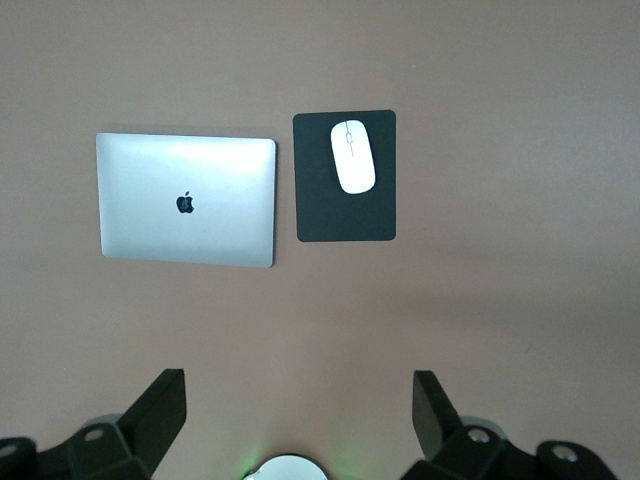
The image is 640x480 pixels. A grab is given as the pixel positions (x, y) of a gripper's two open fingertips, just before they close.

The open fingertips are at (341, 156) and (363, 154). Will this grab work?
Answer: No

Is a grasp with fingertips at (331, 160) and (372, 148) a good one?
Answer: Yes

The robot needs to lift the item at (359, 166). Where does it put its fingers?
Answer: [[329, 163], [376, 152]]

